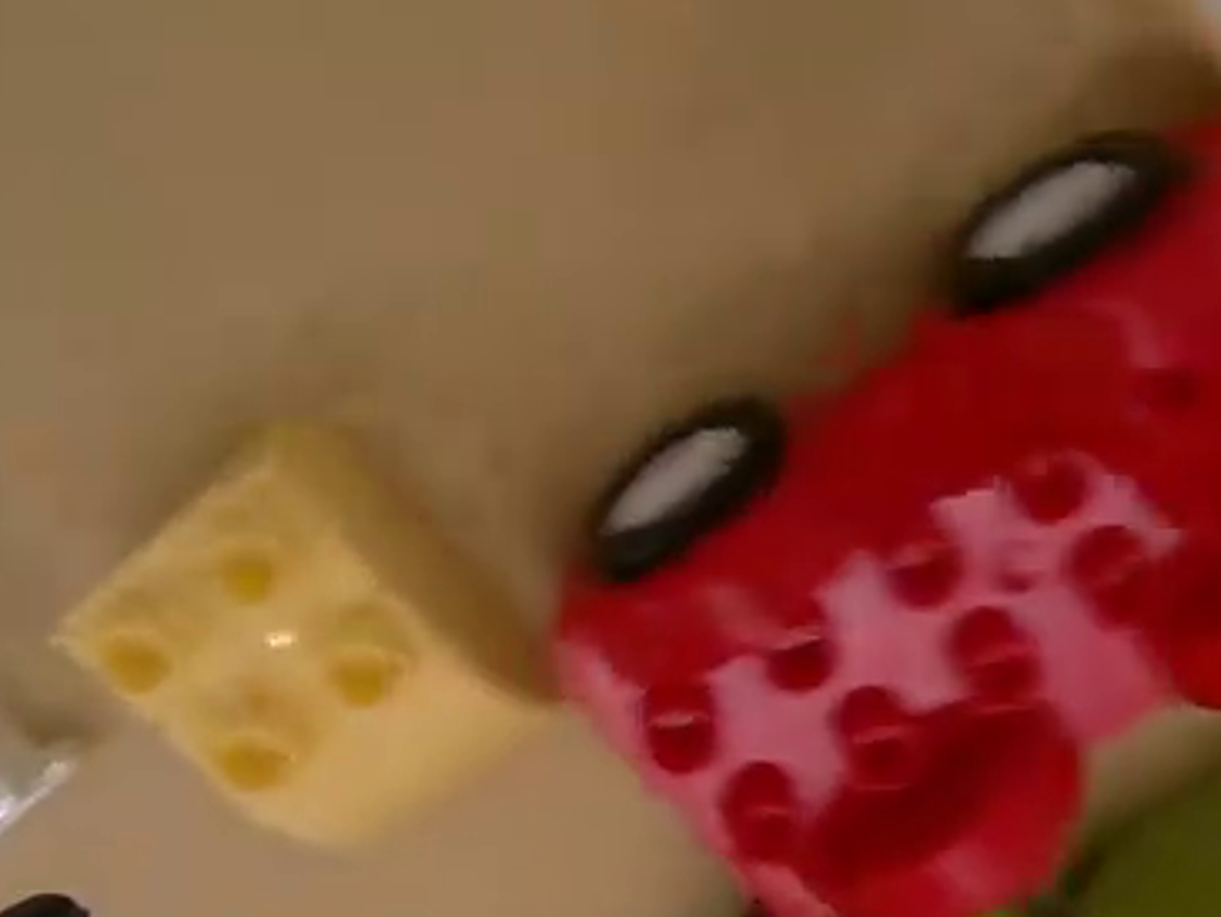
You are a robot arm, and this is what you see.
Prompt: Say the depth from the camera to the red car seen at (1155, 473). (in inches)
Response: 5.1 inches or so.

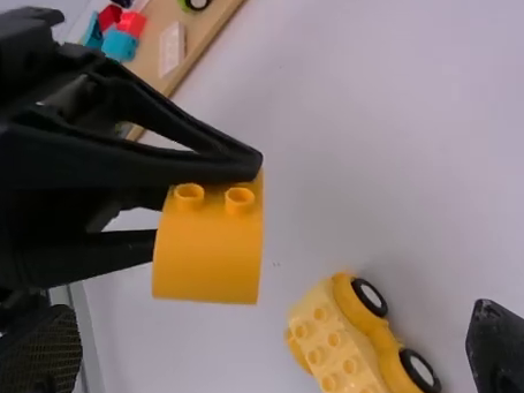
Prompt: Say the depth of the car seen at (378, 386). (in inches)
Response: 8.7 inches or so.

